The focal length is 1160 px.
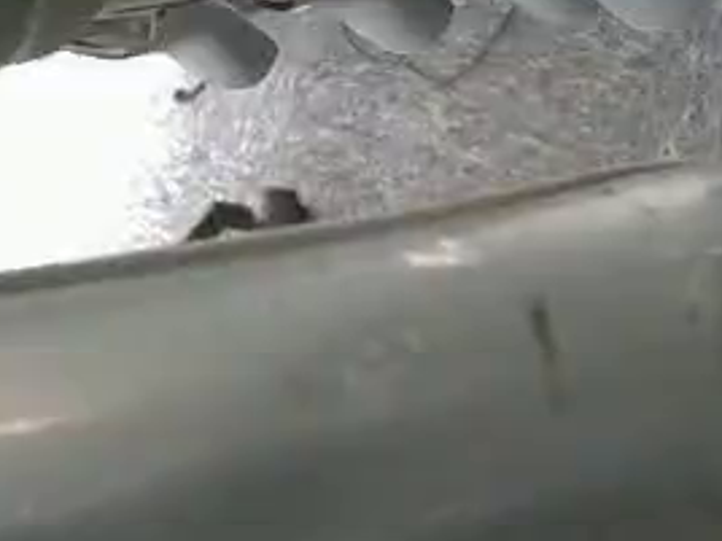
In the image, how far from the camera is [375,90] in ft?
3.360

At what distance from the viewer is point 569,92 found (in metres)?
0.837

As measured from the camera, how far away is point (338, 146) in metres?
1.043

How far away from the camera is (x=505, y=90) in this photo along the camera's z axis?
89.2cm

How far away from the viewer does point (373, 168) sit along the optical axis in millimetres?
993
